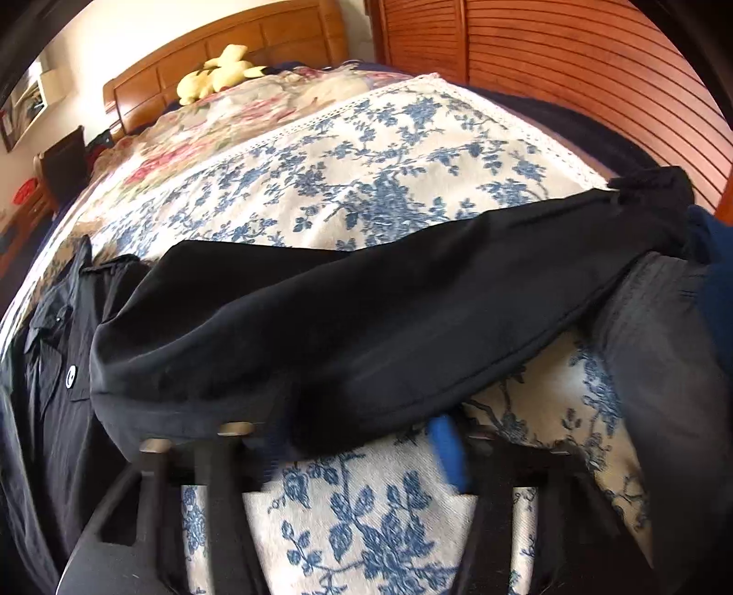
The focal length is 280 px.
What's the depth of the spot at [250, 200] in this frame?
(A) 166 mm
(B) 272 mm
(C) 101 mm
Answer:
B
What depth would a depth sensor at the camera report for the spot at [323, 311]?
(A) 80 mm
(B) 127 mm
(C) 51 mm
(D) 199 mm
Answer:
B
Given 750 mm, is the spot at [331, 94] nearer the camera than that?
(A) No
(B) Yes
Answer:
B
Estimate depth: the spot at [330, 154].
(A) 760 mm
(B) 478 mm
(C) 301 mm
Answer:
C
